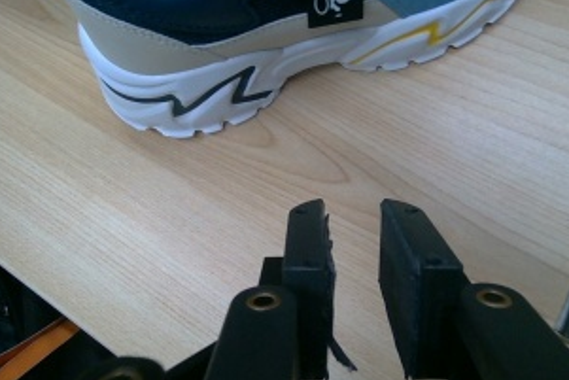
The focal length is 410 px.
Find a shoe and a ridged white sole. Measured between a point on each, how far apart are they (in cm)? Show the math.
Shoe: at (197, 42), depth ~ 14.6 cm
Ridged white sole: at (182, 104), depth ~ 17.9 cm
Offset across the image ~ 2.2 cm
Depth offset = 17.9 - 14.6 = 3.3 cm
Total distance = sqrt(offset across the image**2 + depth offset**2) = sqrt(2.2**2 + 3.3**2) = 4.0 cm
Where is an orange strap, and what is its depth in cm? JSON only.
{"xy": [29, 352], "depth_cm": 18.8}
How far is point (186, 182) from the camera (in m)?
0.20
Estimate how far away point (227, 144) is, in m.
0.20
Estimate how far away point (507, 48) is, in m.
0.19
